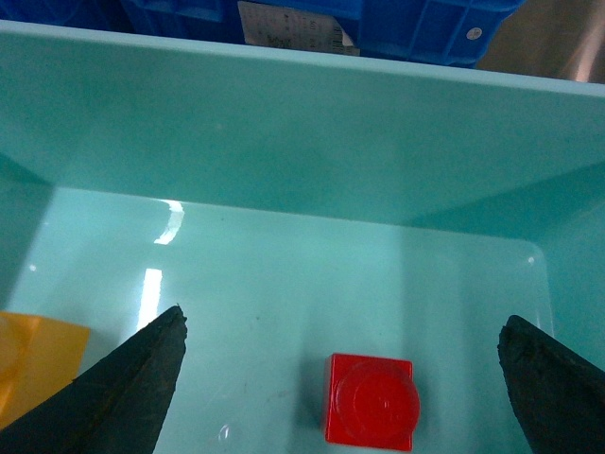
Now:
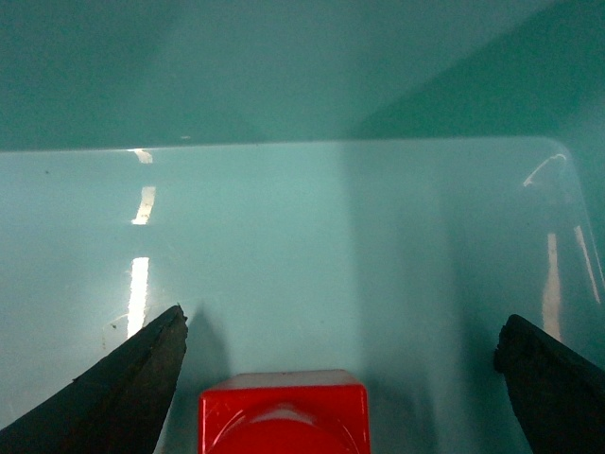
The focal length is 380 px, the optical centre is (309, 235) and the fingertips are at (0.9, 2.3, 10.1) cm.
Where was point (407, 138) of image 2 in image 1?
[440, 229]
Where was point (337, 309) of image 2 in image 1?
[390, 328]
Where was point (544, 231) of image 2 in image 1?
[522, 295]
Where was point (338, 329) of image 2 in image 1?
[390, 341]
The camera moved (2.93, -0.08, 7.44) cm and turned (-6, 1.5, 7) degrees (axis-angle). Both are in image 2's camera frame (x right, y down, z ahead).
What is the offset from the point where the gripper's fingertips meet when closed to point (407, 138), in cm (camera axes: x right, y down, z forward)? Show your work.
Match in image 1: (440, 229)
Lens distortion: small
Corrected for the turn = (440, 229) rotated by (6, -1.5, -7) degrees = (426, 174)
Parallax in y = 174 - 138 = 36 px
Pixels from centre = 174 - 235 = -61 px
Depth = (focal length * move down - pixels from centre * move ahead) / parallax = (380 * (-0.08) - (-61) * 7.44) / 36 = (-30.4 - (-453.84)) / 36 = 423.44 / 36 = 11.8 cm
Right of the camera = (x - centre x) * depth / focal length = (407 - 309) * 11.8 / 380 = 3.0 cm
Down from the camera = (y - centre y) * depth / focal length = (138 - 235) * 11.8 / 380 = -3.0 cm
Offset = (right, down, depth) - fingertips = (3.0, -3.0, 11.8) - (0.9, 2.3, 10.1) = (2.1, -5.3, 1.7) cm
Would closing now pinch that exact spot? no
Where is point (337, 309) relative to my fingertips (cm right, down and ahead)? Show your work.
Match in image 1: (390, 328)
Lens distortion: small
Corrected for the turn = (390, 328) rotated by (6, -1.5, -7) degrees = (386, 277)
Parallax in x = 386 - 337 = 49 px
Pixels from centre = 386 - 309 = 77 px
Depth = (focal length * move right - pixels from centre * move ahead) / parallax = (380 * 2.93 - 77 * 7.44) / 49 = (1113.4 - 572.88) / 49 = 540.52 / 49 = 11.0 cm
Right of the camera = (x - centre x) * depth / focal length = (337 - 309) * 11.0 / 380 = 0.8 cm
Down from the camera = (y - centre y) * depth / focal length = (309 - 235) * 11.0 / 380 = 2.1 cm
Offset = (right, down, depth) - fingertips = (0.8, 2.1, 11.0) - (0.9, 2.3, 10.1) = (-0.1, -0.2, 0.9) cm
Would closing now pinch that exact spot? maybe
